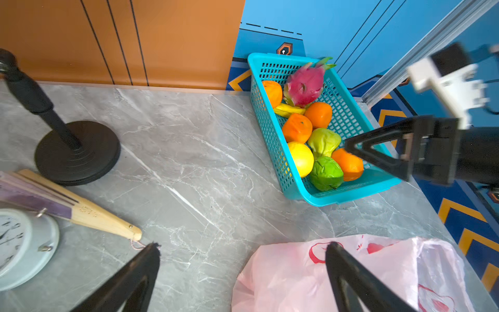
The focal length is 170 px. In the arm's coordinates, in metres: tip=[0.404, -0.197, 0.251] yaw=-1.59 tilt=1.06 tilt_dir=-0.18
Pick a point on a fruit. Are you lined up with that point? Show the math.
Fruit: at (299, 158)
Spot straight below the gripper: (201, 267)
Gap right in the image ≈ 0.168 m
Gap up in the image ≈ 0.174 m
Image right, in the arm's axes = (cos(yaw), sin(yaw)) = (cos(-1.59), sin(-1.59)) = (-0.019, -1.000)
Image up, in the arm's axes = (-sin(yaw), cos(yaw)) = (1.000, -0.019)
Move = gap right * image right + gap up * image up = 0.168 * (-0.019, -1.000) + 0.174 * (1.000, -0.019) = (0.171, -0.171) m
Goal = tip + move = (0.404, -0.197) + (0.171, -0.171) = (0.575, -0.368) m
Distance to move = sqrt(0.171^2 + (-0.171)^2) = 0.242 m
Lined up (within 0.02 m)? 0.242 >= 0.02, so no
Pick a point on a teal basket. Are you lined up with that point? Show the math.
Teal basket: at (348, 197)
Spot straight below the gripper: (201, 267)
Gap right in the image ≈ 0.225 m
Gap up in the image ≈ 0.092 m
Image right, in the arm's axes = (cos(yaw), sin(yaw)) = (cos(-1.59), sin(-1.59)) = (-0.019, -1.000)
Image up, in the arm's axes = (-sin(yaw), cos(yaw)) = (1.000, -0.019)
Move = gap right * image right + gap up * image up = 0.225 * (-0.019, -1.000) + 0.092 * (1.000, -0.019) = (0.088, -0.227) m
Goal = tip + move = (0.404, -0.197) + (0.088, -0.227) = (0.492, -0.424) m
Distance to move = sqrt(0.088^2 + (-0.227)^2) = 0.243 m
Lined up (within 0.02 m)? 0.243 >= 0.02, so no
